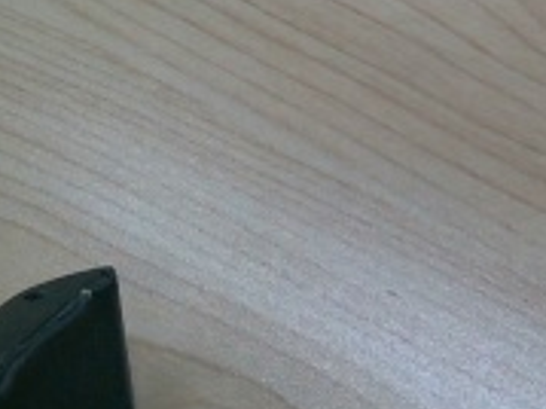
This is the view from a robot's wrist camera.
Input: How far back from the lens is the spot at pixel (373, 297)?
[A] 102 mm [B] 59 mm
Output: A
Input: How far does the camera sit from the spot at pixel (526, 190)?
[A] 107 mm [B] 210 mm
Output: A
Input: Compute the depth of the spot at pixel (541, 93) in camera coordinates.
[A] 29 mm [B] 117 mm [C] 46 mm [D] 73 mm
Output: B
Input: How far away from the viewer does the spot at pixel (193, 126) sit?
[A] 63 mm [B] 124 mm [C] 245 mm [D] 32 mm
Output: B
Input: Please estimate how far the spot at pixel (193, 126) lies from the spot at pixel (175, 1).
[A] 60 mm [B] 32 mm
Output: B
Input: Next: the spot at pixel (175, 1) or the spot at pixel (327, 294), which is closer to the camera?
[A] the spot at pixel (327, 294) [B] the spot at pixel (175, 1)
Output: A
